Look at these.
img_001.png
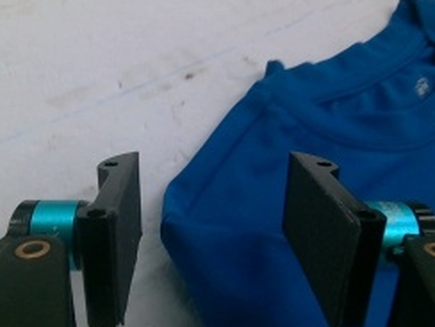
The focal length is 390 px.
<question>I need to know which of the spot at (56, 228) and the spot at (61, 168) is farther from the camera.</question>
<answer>It's the spot at (61, 168).</answer>
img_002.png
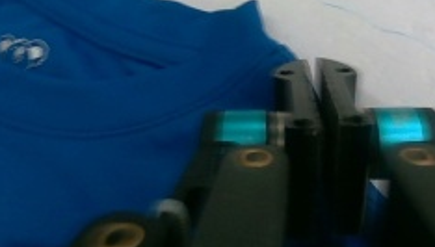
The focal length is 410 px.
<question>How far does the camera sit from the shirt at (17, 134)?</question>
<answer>About 122 mm from the camera.</answer>
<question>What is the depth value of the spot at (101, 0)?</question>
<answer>Looks like 136 mm.</answer>
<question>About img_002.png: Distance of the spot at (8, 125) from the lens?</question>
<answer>I'd say 124 mm.</answer>
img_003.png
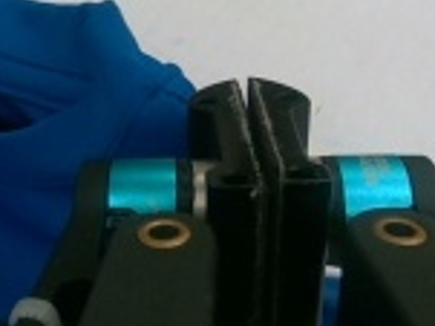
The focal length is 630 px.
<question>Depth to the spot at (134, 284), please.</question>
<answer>64 mm or so.</answer>
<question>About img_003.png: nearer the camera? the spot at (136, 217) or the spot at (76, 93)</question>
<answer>Should be the spot at (136, 217).</answer>
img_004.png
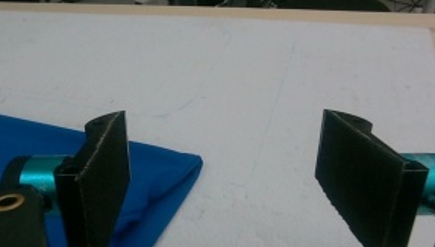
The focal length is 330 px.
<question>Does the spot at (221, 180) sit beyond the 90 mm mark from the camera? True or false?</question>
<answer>True</answer>
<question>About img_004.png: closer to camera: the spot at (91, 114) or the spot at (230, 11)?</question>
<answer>The spot at (91, 114) is closer.</answer>
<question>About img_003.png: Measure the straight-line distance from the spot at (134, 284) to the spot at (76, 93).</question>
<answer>My estimate is 94 mm.</answer>
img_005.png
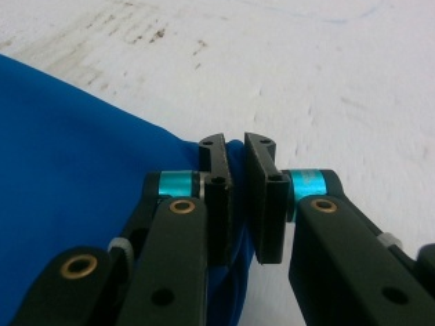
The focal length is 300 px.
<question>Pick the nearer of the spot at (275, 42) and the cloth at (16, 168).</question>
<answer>The cloth at (16, 168) is the nearer one.</answer>
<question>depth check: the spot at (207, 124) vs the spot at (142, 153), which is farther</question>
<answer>Probably the spot at (207, 124).</answer>
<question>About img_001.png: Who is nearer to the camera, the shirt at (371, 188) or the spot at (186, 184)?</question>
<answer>Looks like the spot at (186, 184).</answer>
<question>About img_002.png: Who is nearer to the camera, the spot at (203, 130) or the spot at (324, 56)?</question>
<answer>Closer: the spot at (203, 130)</answer>
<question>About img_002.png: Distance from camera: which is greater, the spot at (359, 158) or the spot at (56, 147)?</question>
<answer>The spot at (56, 147) sits farther back.</answer>
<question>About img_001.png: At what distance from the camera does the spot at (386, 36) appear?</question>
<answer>Looks like 221 mm.</answer>
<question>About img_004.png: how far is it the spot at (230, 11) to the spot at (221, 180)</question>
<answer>Looks like 285 mm.</answer>
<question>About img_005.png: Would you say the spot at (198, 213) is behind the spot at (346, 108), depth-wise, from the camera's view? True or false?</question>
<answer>False</answer>
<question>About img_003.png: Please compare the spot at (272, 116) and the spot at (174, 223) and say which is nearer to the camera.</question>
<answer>Pretty sure it's the spot at (174, 223).</answer>
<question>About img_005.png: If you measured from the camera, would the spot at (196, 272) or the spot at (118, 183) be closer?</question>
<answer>The spot at (196, 272) is closer.</answer>
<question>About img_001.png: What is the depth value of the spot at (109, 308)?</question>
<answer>The spot at (109, 308) sits about 75 mm away.</answer>
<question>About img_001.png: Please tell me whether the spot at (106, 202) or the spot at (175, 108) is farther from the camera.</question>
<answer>The farther one is the spot at (175, 108).</answer>
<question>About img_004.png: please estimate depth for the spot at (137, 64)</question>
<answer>354 mm.</answer>
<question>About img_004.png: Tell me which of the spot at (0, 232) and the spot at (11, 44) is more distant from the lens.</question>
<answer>Looks like the spot at (11, 44).</answer>
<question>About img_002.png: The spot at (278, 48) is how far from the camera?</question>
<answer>That's 100 mm.</answer>
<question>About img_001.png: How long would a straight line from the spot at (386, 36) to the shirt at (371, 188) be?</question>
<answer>Straight line: 106 mm.</answer>
